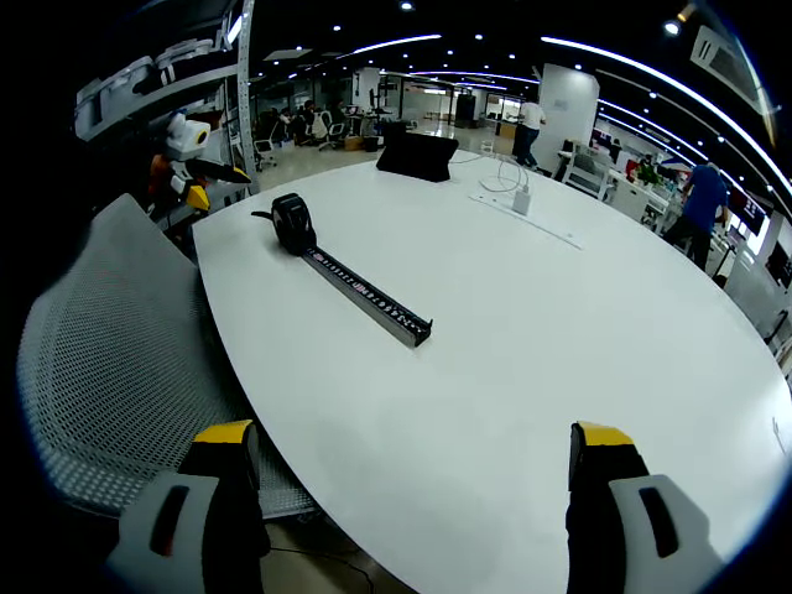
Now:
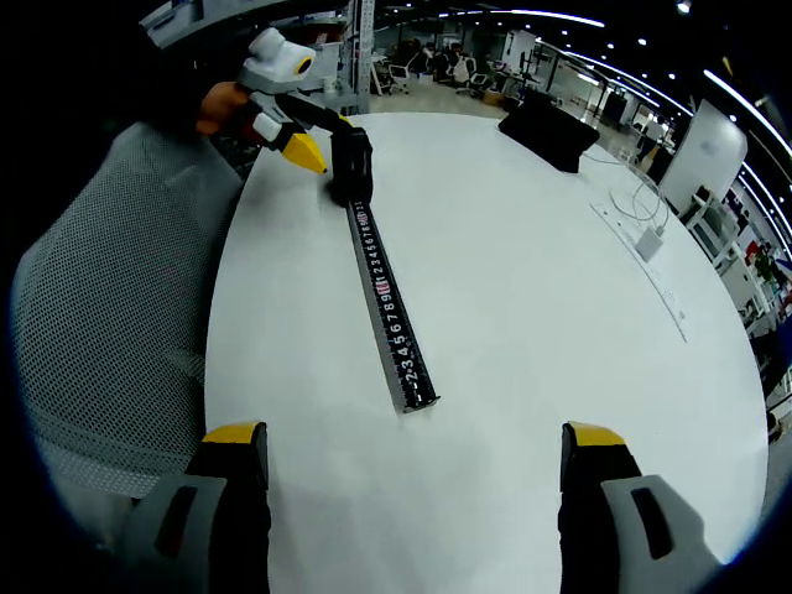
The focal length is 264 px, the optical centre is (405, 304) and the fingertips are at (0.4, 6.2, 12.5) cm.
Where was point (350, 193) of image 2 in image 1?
[302, 244]
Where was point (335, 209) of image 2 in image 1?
[294, 259]
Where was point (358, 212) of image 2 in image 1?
[313, 254]
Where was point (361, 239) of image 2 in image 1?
[327, 269]
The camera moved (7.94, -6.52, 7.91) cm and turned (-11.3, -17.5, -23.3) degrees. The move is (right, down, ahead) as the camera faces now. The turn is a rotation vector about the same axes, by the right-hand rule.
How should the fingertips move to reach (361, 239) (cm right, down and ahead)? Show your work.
Match in image 1: (327, 269)
Lens distortion: small
Without the rotation = (327, 269) rotated by (11.3, 17.5, 23.3) degrees = (437, 204)
Parallax in x = 437 - 361 = 76 px
Pixels from centre = 437 - 405 = 32 px
Depth = (focal length * move right - pixels from centre * move ahead) / parallax = (264 * 7.94 - 32 * 7.91) / 76 = (2096.16 - 253.12) / 76 = 1843.04 / 76 = 24.3 cm
Right of the camera ≈ -4.2 cm
Down from the camera ≈ -6.2 cm
Offset = (right, down, depth) - fingertips = (-4.2, -6.2, 24.3) - (0.4, 6.2, 12.5) = (-4.6, -12.4, 11.8) cm
Between the fingers? no
